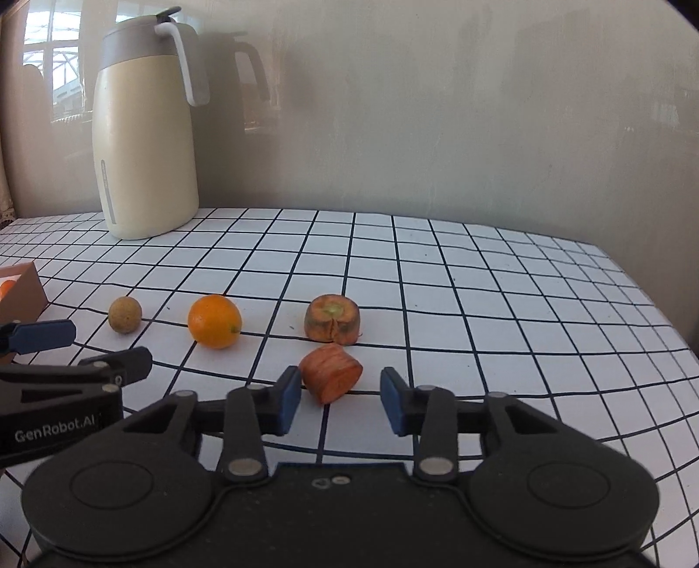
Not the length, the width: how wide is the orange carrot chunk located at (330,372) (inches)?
Around 1.1 inches.
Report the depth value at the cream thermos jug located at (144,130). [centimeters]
Around 26.9 centimeters.
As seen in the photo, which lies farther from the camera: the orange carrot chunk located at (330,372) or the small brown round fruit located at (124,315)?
The small brown round fruit.
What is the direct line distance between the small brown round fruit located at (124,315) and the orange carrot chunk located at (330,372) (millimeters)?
Around 153 millimeters.
